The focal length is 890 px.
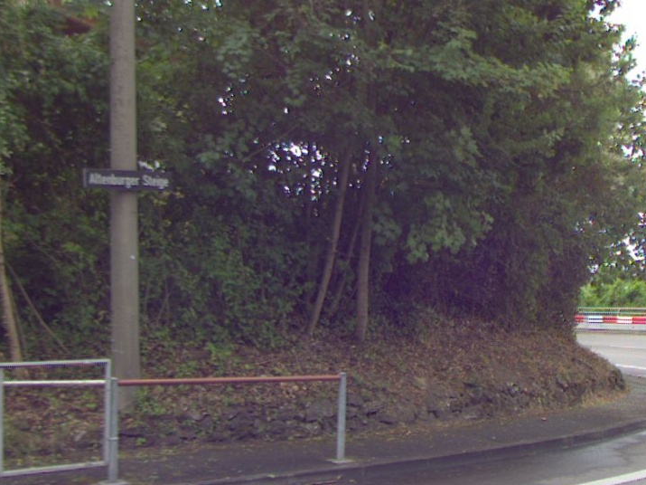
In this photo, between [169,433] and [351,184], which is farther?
[351,184]

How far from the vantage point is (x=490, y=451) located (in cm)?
1072

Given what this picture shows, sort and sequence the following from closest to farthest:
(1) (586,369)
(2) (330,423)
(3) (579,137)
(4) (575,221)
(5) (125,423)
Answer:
(5) (125,423) → (2) (330,423) → (3) (579,137) → (1) (586,369) → (4) (575,221)

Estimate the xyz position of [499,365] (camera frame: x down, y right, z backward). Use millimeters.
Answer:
(1957, 2938, -14606)

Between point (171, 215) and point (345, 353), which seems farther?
point (345, 353)

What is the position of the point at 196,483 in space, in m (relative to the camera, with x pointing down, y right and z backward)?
(2.14, -1.17, -8.12)

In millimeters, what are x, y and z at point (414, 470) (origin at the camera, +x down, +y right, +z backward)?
(2303, 965, -9214)

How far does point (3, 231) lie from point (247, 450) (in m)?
3.60

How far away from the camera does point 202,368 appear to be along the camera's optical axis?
1048 centimetres

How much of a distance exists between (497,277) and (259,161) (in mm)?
7199

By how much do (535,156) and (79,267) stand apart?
709 centimetres

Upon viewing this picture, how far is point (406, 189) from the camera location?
1207 cm

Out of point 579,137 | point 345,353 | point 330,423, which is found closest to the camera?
point 330,423

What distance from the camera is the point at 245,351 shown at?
11575mm

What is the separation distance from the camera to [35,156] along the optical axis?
10.7m

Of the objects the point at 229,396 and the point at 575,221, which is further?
the point at 575,221

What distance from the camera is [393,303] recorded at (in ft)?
47.1

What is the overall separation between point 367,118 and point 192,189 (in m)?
2.54

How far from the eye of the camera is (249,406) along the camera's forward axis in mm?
10385

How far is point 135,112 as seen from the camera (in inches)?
438

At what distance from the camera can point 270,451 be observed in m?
9.34

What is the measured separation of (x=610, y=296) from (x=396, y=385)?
4164 cm

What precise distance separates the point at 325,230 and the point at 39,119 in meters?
4.18
